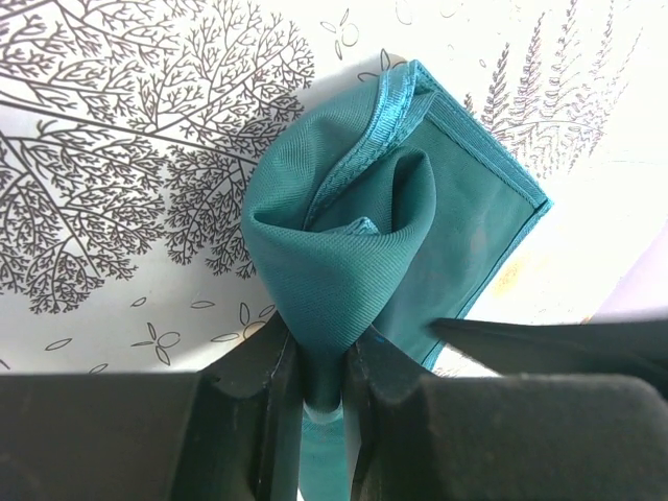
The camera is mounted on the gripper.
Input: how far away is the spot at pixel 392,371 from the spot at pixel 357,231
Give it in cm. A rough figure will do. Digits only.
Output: 3
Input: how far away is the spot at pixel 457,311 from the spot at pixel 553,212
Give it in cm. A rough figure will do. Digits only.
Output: 9
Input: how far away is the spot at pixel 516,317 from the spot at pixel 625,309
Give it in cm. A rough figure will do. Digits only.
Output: 35
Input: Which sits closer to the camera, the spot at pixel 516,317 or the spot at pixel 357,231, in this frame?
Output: spot at pixel 357,231
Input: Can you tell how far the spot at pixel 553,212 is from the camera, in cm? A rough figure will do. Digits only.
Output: 25
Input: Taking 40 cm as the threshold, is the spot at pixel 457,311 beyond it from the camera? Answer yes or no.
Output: No
